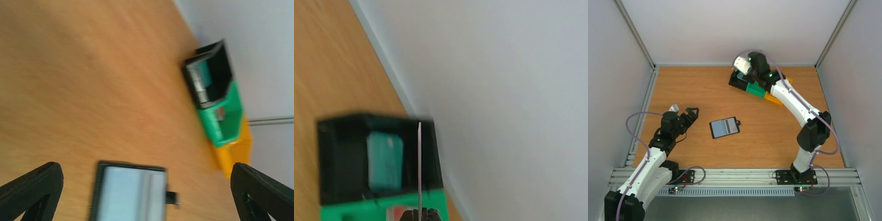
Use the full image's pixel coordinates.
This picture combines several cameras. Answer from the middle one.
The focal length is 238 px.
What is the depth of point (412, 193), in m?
0.34
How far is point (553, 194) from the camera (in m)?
0.38
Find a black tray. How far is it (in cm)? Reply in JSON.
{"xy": [335, 163], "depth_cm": 32.3}
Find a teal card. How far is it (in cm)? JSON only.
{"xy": [385, 160], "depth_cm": 39.8}
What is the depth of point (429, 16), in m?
0.38
